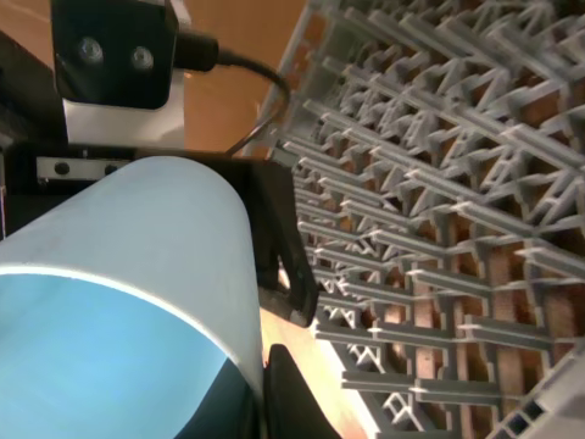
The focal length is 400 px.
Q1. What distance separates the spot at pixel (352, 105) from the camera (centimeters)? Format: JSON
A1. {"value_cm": 52.1}

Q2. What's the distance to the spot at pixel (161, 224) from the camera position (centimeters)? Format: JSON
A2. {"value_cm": 8.6}

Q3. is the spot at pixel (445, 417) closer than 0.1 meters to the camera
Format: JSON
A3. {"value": false}

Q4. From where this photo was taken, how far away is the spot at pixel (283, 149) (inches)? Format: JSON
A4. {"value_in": 22.3}

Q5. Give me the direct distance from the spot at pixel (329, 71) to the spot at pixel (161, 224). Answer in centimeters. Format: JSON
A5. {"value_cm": 51.9}

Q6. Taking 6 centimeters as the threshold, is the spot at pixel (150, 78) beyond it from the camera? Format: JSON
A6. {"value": true}

